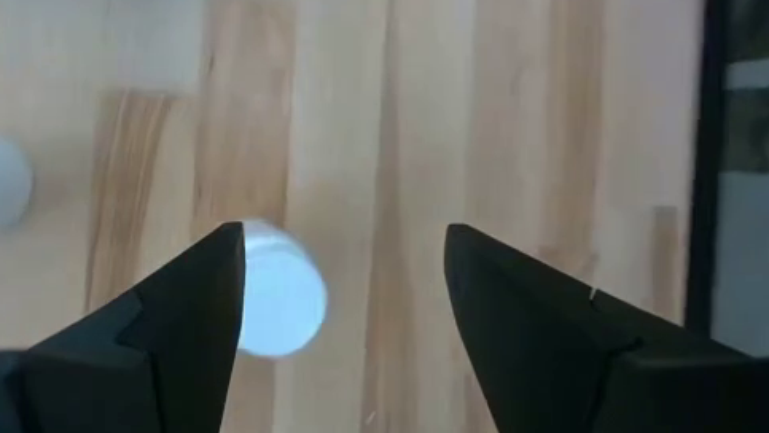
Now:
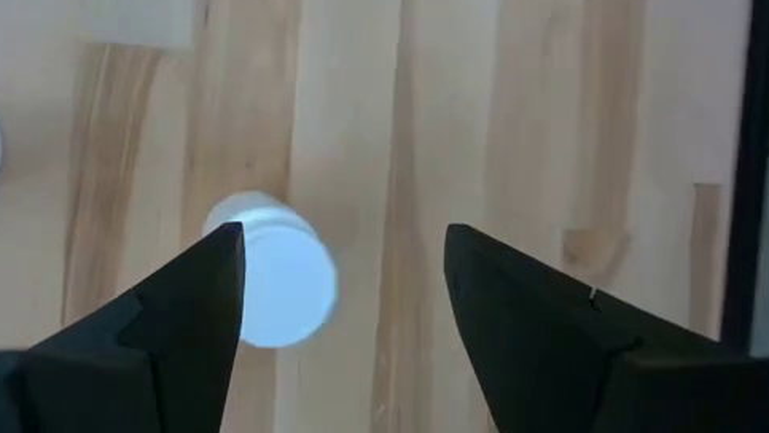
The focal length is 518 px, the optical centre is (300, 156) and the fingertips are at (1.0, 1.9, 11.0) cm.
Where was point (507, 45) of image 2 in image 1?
[481, 85]
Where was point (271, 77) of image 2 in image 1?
[269, 117]
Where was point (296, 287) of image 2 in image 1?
[291, 305]
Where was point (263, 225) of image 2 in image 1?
[262, 250]
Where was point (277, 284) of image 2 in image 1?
[275, 302]
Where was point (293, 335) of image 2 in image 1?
[290, 345]
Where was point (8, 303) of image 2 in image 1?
[37, 321]
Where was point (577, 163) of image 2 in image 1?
[545, 188]
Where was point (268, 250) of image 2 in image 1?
[267, 274]
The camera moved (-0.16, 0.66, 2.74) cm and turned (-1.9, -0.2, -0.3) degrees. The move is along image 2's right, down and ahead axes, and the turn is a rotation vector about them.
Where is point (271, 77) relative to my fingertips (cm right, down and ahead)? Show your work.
In image 1: (269, 117)
Lens distortion: small
Corrected for the turn = (269, 117) rotated by (1.9, 0.2, 0.3) degrees = (271, 100)
Parallax in y = 100 - 77 = 23 px
Pixels from centre = 100 - 156 = -56 px
Depth = (focal length * move down - pixels from centre * move ahead) / parallax = (518 * 0.66 - (-56) * 2.74) / 23 = (341.88 - (-153.44)) / 23 = 495.32 / 23 = 21.5 cm
Right of the camera = (x - centre x) * depth / focal length = (271 - 300) * 21.5 / 518 = -1.2 cm
Down from the camera = (y - centre y) * depth / focal length = (77 - 156) * 21.5 / 518 = -3.3 cm
From the fingertips = (right, down, depth) - fingertips = (-1.2, -3.3, 21.5) - (1.0, 1.9, 11.0) = (-2.2, -5.2, 10.5) cm
Between the fingers? no
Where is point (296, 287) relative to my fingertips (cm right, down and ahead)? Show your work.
In image 1: (291, 305)
Lens distortion: small
Corrected for the turn = (291, 305) rotated by (1.9, 0.2, 0.3) degrees = (292, 287)
Parallax in x = 292 - 296 = -4 px, too small to triangulate
Depth ≈ 14.4 cm
Right of the camera = (x - centre x) * depth / focal length = (296 - 300) * 14.4 / 518 = -0.1 cm
Down from the camera = (y - centre y) * depth / focal length = (287 - 156) * 14.4 / 518 = 3.6 cm
From the fingertips = (right, down, depth) - fingertips = (-0.1, 3.6, 14.4) - (1.0, 1.9, 11.0) = (-1.1, 1.7, 3.4) cm
Between the fingers? no
